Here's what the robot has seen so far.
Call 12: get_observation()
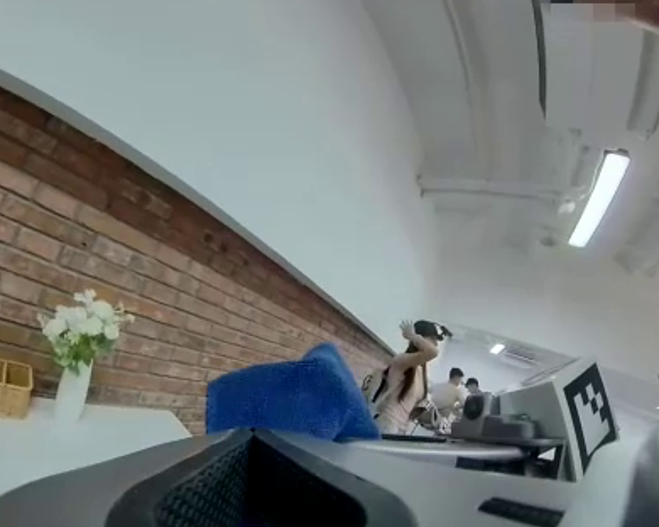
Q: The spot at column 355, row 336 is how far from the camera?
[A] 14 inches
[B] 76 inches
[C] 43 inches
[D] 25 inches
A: B
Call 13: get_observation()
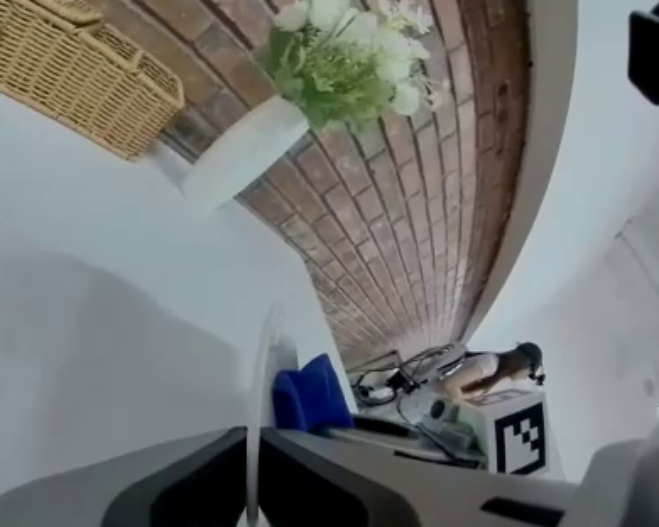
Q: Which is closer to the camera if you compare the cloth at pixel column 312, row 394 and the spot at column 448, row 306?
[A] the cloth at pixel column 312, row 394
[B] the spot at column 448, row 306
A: A
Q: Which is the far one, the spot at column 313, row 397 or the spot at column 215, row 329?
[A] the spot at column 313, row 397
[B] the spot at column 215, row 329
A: B
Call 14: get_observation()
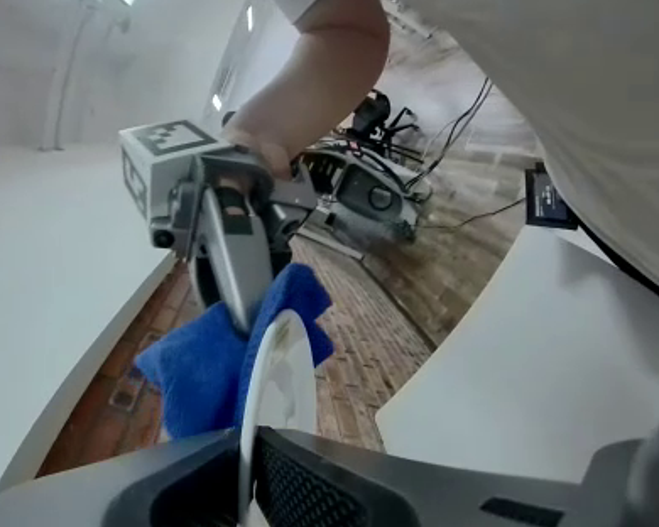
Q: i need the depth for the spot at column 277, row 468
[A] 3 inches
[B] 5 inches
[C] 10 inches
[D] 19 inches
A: A
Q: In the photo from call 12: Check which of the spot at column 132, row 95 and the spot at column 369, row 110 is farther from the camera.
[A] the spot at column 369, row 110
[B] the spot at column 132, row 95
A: A
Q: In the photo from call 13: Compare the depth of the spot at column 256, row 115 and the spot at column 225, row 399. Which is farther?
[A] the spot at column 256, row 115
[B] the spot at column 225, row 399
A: A
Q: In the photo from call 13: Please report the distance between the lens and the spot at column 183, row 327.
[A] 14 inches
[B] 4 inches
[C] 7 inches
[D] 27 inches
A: C
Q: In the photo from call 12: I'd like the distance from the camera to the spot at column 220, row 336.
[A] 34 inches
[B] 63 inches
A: A
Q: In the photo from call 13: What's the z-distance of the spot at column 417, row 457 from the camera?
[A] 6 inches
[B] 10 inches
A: A
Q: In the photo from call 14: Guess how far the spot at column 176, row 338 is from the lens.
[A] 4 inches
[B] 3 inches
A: A
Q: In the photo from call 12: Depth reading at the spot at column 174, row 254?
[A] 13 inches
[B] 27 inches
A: B
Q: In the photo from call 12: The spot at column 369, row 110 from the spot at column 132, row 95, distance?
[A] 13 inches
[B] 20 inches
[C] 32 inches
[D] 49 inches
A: D
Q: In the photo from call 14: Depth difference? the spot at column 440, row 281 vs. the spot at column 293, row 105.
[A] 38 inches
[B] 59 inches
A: B
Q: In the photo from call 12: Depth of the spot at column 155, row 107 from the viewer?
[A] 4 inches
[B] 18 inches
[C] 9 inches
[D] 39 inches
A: B
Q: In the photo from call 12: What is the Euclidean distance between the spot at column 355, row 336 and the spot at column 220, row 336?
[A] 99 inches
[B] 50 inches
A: B
